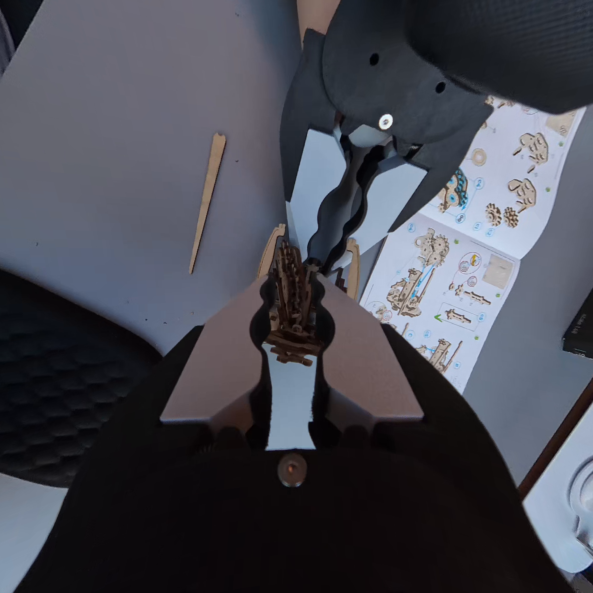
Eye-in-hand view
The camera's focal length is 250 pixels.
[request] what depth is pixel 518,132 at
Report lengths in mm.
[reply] 221 millimeters
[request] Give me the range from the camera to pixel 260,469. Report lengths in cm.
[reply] 5.0 centimeters
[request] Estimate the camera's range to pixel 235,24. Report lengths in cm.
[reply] 17.5 centimeters
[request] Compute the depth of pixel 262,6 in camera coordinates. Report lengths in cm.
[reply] 17.6 centimeters
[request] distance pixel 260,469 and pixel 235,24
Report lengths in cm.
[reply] 26.1 centimeters
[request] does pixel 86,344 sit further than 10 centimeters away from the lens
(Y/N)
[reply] Y
